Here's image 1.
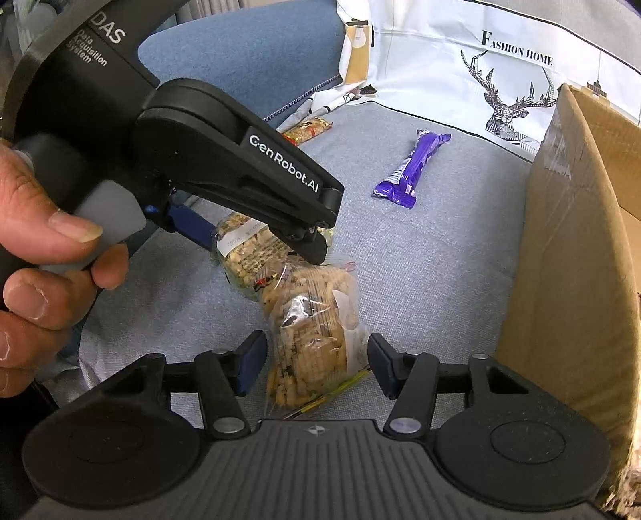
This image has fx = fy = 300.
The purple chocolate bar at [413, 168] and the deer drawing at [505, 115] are 0.288 m apart.
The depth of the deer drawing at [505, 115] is 0.366 m.
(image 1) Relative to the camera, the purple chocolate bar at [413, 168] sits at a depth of 0.257 m.
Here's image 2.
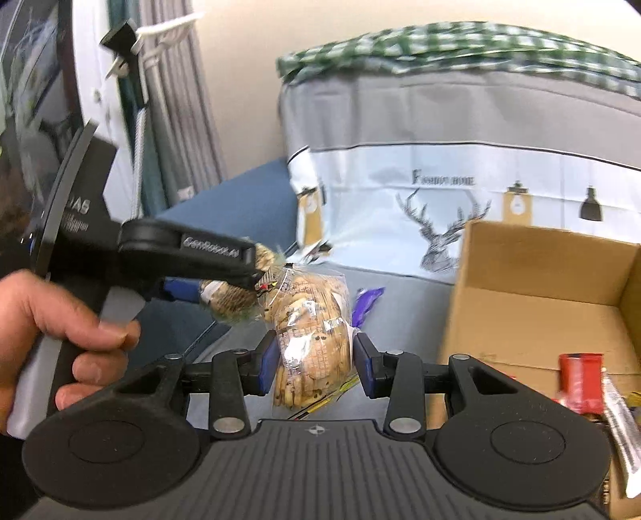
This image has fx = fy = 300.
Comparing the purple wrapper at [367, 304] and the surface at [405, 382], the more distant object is the purple wrapper at [367, 304].
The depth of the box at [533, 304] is 0.333 m.
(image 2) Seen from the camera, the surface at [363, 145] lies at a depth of 0.589 m.
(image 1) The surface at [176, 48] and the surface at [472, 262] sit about 0.329 m from each other.
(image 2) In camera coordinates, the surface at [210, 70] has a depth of 0.837 m.
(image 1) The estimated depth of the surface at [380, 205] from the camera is 0.263 m.
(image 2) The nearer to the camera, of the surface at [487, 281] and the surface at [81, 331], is the surface at [81, 331].
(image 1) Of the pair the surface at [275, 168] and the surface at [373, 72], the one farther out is the surface at [373, 72].
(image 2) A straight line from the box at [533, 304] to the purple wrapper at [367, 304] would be 0.241 m long.
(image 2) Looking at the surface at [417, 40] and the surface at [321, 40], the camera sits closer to the surface at [417, 40].
